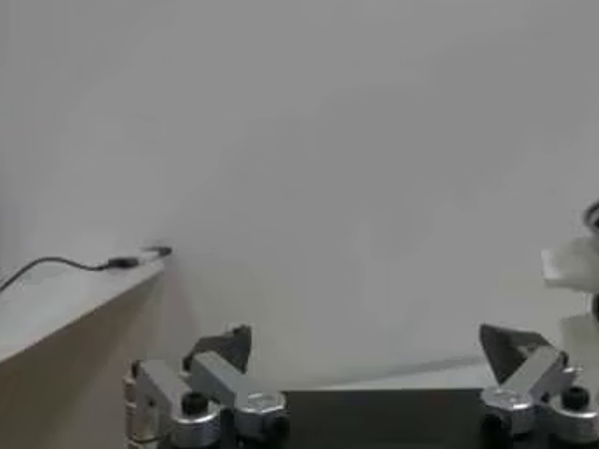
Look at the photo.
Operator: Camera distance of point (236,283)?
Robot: 78.9 centimeters
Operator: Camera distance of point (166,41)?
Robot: 75.6 centimeters
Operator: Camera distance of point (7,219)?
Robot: 84.2 centimeters
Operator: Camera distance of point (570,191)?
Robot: 68.5 centimeters
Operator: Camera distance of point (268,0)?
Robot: 72.1 centimeters
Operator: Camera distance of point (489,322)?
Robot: 73.3 centimeters
